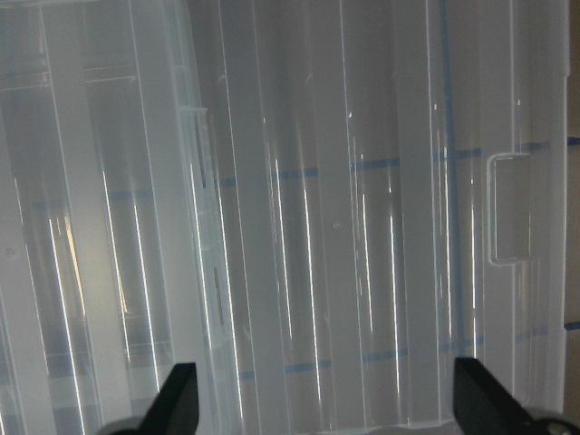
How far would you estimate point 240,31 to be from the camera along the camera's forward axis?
0.467 metres

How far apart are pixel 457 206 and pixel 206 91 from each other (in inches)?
12.84

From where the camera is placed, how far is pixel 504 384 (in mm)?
432

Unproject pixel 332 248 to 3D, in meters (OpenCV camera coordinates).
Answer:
(0.049, 0.038, 0.511)

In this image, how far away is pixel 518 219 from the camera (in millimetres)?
522

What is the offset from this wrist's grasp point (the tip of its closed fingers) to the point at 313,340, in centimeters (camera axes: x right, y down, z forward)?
(1.5, 9.6, 36.7)

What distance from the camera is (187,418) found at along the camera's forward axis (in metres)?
0.132

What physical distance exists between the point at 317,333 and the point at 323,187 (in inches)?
7.22

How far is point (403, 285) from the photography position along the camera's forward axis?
1.720 feet

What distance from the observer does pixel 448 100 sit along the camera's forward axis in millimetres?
494

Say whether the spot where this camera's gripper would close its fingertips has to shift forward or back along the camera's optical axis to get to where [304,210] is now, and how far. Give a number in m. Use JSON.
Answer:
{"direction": "forward", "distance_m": 0.342}

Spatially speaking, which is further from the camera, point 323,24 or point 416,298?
point 416,298

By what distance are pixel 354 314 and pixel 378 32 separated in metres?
0.336

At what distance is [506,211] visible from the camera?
0.519m

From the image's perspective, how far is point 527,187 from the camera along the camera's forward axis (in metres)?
0.516

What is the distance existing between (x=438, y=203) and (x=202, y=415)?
0.352m

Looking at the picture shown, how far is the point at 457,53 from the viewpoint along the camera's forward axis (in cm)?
48.7

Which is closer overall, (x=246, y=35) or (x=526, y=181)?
(x=246, y=35)

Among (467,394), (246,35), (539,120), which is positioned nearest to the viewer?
(467,394)

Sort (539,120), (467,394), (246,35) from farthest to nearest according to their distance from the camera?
(539,120) > (246,35) > (467,394)

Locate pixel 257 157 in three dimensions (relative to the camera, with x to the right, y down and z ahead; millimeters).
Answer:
(-40, -70, 489)

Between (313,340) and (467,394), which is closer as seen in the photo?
(467,394)

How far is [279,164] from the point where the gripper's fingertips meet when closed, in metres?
0.354

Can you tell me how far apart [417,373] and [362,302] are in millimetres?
124

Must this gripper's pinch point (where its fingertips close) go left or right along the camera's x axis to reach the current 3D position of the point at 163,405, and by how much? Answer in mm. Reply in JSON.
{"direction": "left", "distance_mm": 48}

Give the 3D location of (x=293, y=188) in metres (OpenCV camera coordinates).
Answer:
(0.001, -0.034, 0.497)

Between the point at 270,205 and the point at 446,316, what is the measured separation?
26.4 centimetres
